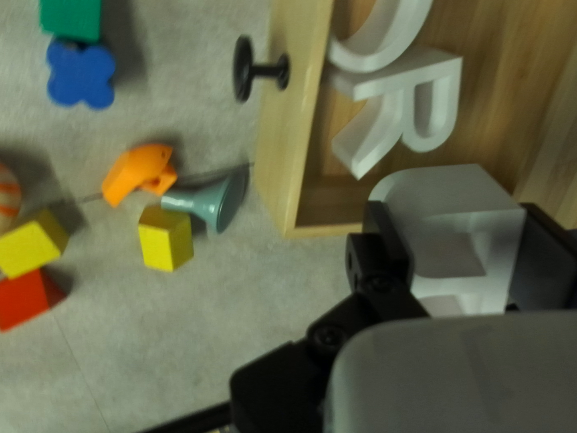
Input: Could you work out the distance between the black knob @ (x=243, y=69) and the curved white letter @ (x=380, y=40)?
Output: Straight line: 7.5 cm.
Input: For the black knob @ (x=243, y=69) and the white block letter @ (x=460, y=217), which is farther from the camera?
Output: The black knob is further away.
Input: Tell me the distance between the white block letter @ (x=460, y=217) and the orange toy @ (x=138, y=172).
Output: About 23.2 cm.
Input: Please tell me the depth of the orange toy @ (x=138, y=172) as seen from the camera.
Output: Its depth is about 30.6 cm.
